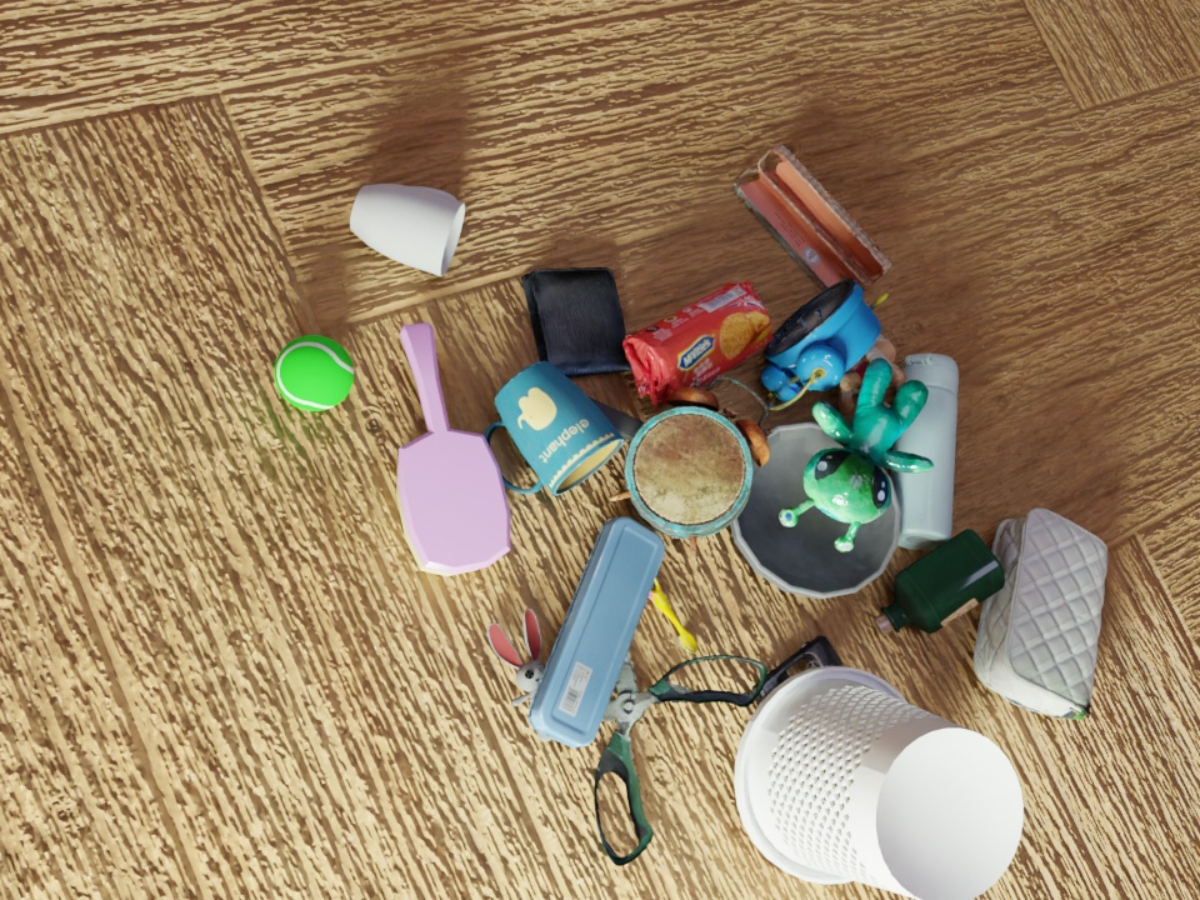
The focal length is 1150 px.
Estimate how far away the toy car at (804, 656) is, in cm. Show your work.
Opposite edges: (756, 698), (841, 661)
Real size across the view ~ 8.7 cm
Size in the image = sqrt((841 - 756)**2 + (698 - 661)**2) = 93 px
Distance = focal length * real size / size in the image = 1150 * 8.7 / 93 = 107.6 cm
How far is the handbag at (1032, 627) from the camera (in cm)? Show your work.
Opposite edges: (1055, 512), (1024, 709)
Real size across the view ~ 20.6 cm
Size in the image = sqrt((1055 - 1024)**2 + (709 - 512)**2) = 199 px
Distance = focal length * real size / size in the image = 1150 * 20.6 / 199 = 119.0 cm
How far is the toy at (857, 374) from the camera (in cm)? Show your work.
Opposite edges: (897, 349), (841, 411)
Real size across the view ~ 8.7 cm
Size in the image = sqrt((897 - 841)**2 + (411 - 349)**2) = 84 px
Distance = focal length * real size / size in the image = 1150 * 8.7 / 84 = 119.1 cm
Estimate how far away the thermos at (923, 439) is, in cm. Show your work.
Opposite edges: (931, 353), (921, 548)
Real size across the view ~ 20.3 cm
Size in the image = sqrt((931 - 921)**2 + (548 - 353)**2) = 195 px
Distance = focal length * real size / size in the image = 1150 * 20.3 / 195 = 119.7 cm
